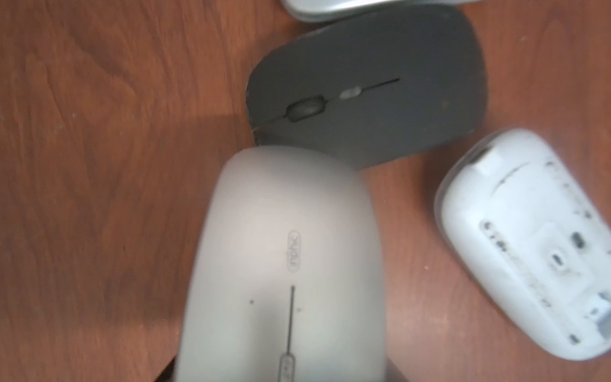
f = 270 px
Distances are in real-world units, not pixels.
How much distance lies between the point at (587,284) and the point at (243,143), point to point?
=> 16.3 cm
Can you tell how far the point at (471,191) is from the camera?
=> 11.7 cm
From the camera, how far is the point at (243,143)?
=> 12.8 cm
